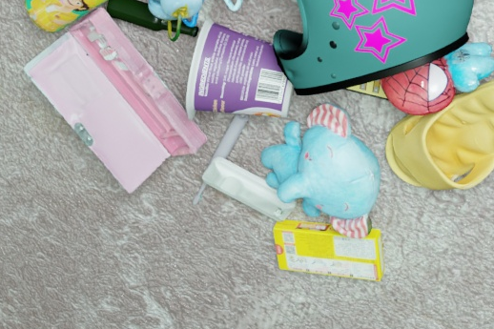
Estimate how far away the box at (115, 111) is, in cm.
117.2
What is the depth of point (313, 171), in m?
1.077
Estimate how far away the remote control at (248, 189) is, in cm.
122.1
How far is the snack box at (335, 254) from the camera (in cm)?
123.4
